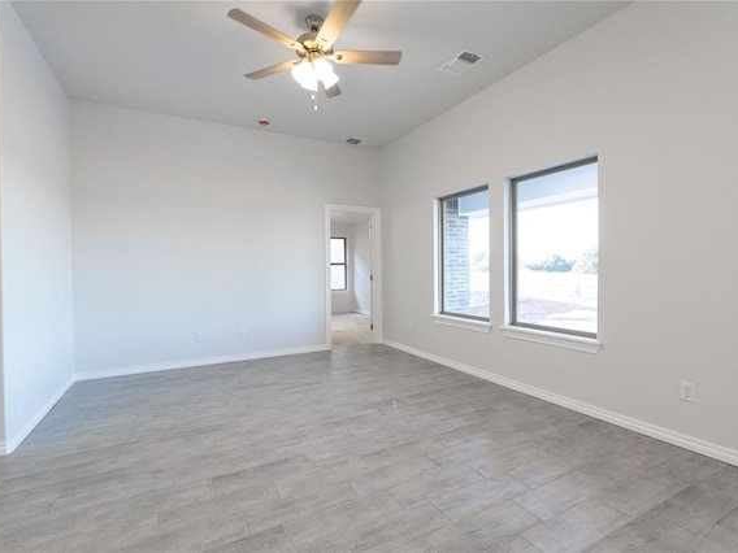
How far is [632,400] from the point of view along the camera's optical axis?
8.85 ft

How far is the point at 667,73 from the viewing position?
2.48 metres

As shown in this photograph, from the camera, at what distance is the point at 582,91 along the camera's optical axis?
9.75 feet

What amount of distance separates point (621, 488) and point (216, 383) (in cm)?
347

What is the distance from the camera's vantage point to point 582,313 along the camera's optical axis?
10.4 ft

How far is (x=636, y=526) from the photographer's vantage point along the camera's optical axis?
1686 millimetres

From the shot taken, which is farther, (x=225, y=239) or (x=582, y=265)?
(x=225, y=239)

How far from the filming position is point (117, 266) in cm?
405

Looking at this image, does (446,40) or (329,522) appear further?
(446,40)

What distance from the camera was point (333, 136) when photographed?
508 centimetres

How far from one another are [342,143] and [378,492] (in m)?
4.72

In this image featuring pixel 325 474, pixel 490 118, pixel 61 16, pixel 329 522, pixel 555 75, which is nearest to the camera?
pixel 329 522

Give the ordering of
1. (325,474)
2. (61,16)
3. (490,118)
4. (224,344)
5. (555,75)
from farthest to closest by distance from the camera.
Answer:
1. (224,344)
2. (490,118)
3. (555,75)
4. (61,16)
5. (325,474)

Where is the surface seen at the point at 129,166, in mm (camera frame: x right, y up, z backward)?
(-2826, 1290, -4083)

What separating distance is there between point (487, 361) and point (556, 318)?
869mm

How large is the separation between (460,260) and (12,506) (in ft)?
14.2

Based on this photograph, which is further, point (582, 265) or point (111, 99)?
point (111, 99)

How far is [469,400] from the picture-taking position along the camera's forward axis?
327cm

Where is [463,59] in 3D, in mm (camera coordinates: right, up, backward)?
(837, 1952, -3221)

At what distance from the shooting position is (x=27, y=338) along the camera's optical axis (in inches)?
104

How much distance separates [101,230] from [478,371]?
4556 millimetres

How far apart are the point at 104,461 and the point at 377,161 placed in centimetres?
499

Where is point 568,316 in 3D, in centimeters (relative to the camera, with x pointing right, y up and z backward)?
(179, -36, -328)
